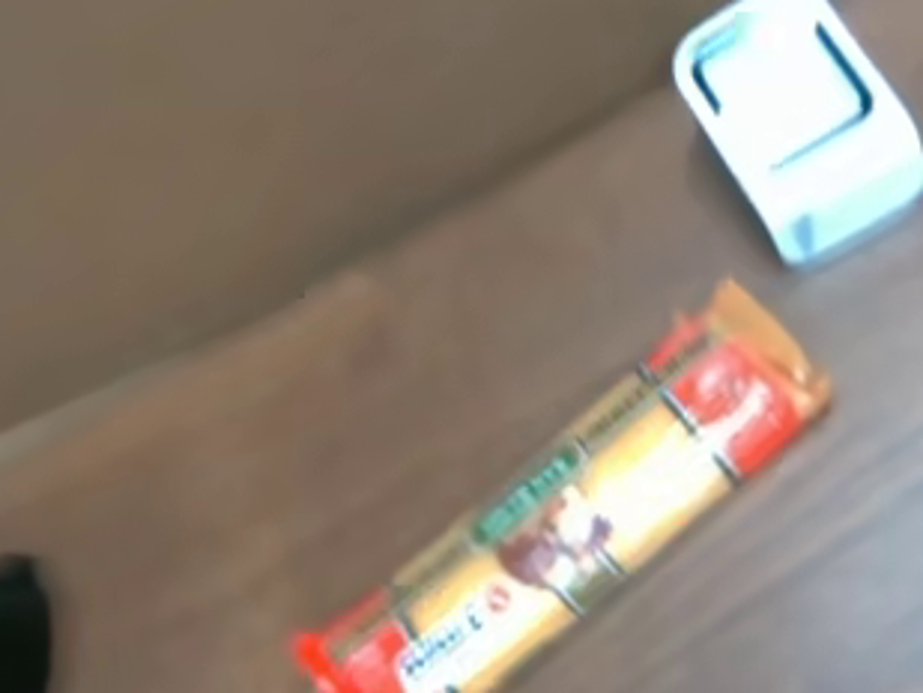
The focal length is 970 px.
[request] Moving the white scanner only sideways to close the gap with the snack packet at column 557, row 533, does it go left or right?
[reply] Left
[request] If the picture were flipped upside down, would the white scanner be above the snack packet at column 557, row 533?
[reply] No
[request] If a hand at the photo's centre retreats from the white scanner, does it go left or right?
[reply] Left
